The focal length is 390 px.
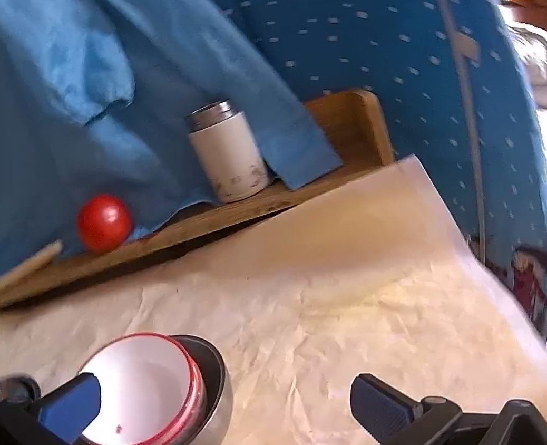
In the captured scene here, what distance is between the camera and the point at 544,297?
45.0 centimetres

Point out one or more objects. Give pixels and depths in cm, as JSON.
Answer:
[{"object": "red-rimmed white bowl", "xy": [142, 394], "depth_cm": 23.0}, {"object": "white thermos", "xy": [229, 159], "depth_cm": 42.0}, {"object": "steel bowl", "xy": [216, 407], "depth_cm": 19.6}, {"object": "wooden tray", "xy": [221, 228], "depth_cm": 41.9}, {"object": "red tomato", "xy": [104, 223], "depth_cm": 43.3}]

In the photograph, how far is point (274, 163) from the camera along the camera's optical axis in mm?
448

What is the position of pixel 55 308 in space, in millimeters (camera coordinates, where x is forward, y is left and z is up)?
(489, 313, -117)

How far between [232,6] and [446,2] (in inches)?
9.71

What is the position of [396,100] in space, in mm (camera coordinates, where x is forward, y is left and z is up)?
(451, -153, 152)

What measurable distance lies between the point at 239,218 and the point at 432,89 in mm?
275

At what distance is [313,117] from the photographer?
46.9 centimetres

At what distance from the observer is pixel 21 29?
0.999ft

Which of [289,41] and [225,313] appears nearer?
[225,313]

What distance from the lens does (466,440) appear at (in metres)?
0.072

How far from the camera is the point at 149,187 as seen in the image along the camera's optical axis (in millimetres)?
481

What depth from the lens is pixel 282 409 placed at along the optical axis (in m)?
0.231

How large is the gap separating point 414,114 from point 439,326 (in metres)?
0.292

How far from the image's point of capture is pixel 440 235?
0.329 metres

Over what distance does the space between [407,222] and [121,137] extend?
33.9 cm

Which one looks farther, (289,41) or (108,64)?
(289,41)

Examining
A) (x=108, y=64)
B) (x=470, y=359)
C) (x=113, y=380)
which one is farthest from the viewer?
(x=108, y=64)
